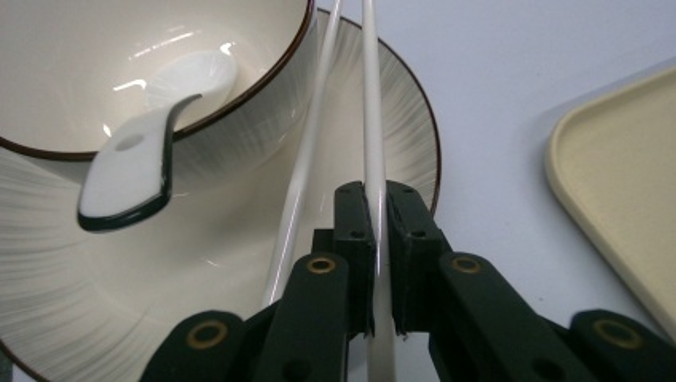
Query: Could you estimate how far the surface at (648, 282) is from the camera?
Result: 4.9in
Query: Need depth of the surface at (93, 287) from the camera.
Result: 5.4in
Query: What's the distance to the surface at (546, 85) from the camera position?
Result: 7.0in
